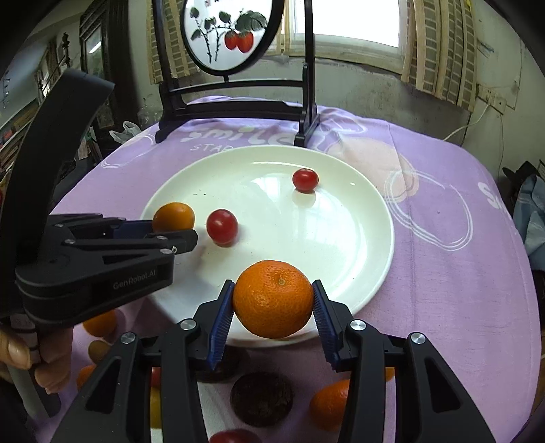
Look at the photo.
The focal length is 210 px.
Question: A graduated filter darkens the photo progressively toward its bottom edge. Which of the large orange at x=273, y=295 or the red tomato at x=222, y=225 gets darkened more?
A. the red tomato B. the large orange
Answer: B

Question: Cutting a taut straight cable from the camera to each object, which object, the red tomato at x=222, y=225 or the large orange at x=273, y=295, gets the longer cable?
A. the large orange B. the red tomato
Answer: B

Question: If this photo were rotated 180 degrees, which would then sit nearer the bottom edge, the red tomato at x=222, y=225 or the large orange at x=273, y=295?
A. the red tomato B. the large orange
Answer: A

